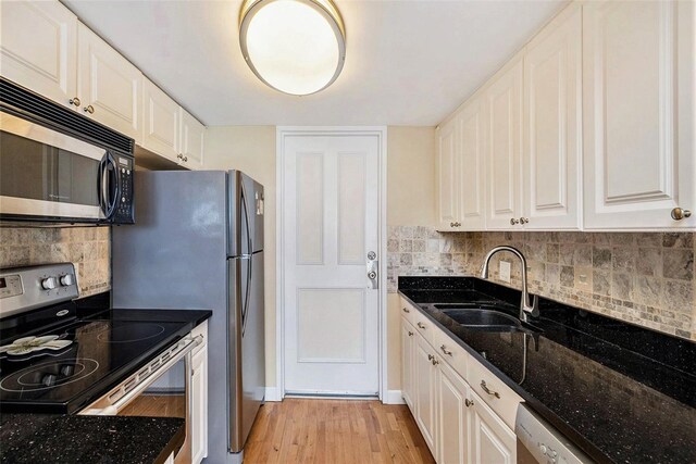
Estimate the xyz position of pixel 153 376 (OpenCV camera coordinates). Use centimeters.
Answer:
(-78, 58, 123)

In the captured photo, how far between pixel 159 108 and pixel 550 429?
2.31 metres

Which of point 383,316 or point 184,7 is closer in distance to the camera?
point 184,7

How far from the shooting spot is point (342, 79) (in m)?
1.76

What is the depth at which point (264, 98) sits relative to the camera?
2010 millimetres

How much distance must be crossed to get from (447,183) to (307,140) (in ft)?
3.92

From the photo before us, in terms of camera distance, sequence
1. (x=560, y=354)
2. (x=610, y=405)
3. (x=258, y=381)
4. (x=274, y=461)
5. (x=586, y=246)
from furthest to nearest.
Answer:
(x=258, y=381), (x=274, y=461), (x=586, y=246), (x=560, y=354), (x=610, y=405)

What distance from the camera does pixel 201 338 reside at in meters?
1.66

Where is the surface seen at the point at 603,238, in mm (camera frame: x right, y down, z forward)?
(1101, 28, 1324)

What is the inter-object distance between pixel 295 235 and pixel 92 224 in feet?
4.78

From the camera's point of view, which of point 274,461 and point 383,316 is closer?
point 274,461

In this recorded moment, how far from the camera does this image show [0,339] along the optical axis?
1194 millimetres

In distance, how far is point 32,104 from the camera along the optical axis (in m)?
1.00

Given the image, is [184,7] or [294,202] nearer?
[184,7]

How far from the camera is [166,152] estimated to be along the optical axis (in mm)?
1907

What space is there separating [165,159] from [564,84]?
2.10 m

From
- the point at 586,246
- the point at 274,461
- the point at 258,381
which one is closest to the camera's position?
the point at 586,246

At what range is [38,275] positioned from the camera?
1.33 meters

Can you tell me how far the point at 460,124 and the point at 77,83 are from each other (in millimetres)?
2041

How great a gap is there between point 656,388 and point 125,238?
93.7 inches

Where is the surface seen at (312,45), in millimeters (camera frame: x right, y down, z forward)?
(-149, -786, 1290)

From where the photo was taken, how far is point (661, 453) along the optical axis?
2.09 feet

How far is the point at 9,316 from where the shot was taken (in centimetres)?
121
